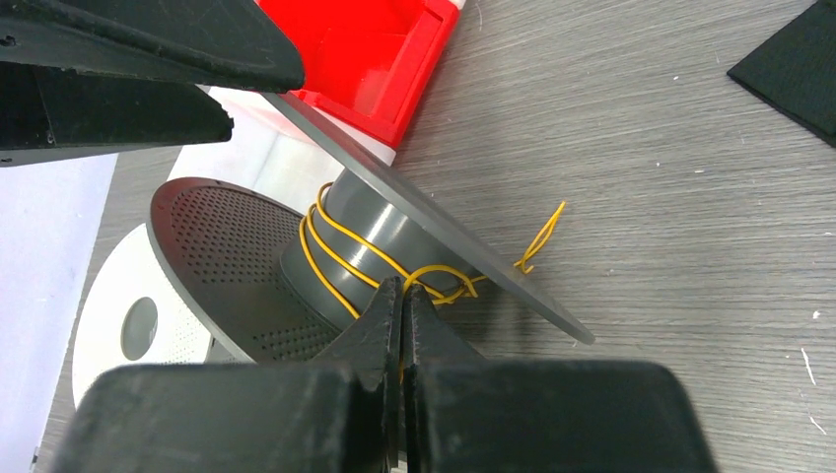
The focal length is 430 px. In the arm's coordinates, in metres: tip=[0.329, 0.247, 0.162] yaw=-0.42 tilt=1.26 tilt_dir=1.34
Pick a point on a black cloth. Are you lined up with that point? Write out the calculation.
Black cloth: at (785, 73)
Where the gripper would land, going straight down: (522, 337)
Offset right in the picture ~ 0.160 m
Offset up in the picture ~ 0.132 m
Picture right, in the arm's axes = (cos(yaw), sin(yaw)) = (cos(-0.42), sin(-0.42)) = (0.913, -0.408)
Picture up, in the arm's axes = (-sin(yaw), cos(yaw)) = (0.408, 0.913)
Move = offset right * picture right + offset up * picture up = 0.160 * (0.913, -0.408) + 0.132 * (0.408, 0.913) = (0.200, 0.055) m
New position = tip + move = (0.329, 0.247) + (0.200, 0.055) = (0.529, 0.302) m
Length of the move = sqrt(0.200**2 + 0.055**2) = 0.207 m
Lined up (within 0.02 m)? 0.207 >= 0.02, so no
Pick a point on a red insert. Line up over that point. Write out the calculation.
Red insert: at (370, 43)
Where the gripper would land, going straight down: (522, 337)
Offset right in the picture ~ -0.117 m
Offset up in the picture ~ 0.280 m
Picture right, in the arm's axes = (cos(yaw), sin(yaw)) = (cos(-0.42), sin(-0.42)) = (0.913, -0.408)
Picture up, in the arm's axes = (-sin(yaw), cos(yaw)) = (0.408, 0.913)
Move = offset right * picture right + offset up * picture up = -0.117 * (0.913, -0.408) + 0.280 * (0.408, 0.913) = (0.007, 0.303) m
New position = tip + move = (0.329, 0.247) + (0.007, 0.303) = (0.336, 0.550) m
Length of the move = sqrt(0.007**2 + 0.303**2) = 0.303 m
Lined up before the move (within 0.02 m)? 0.303 >= 0.02, so no
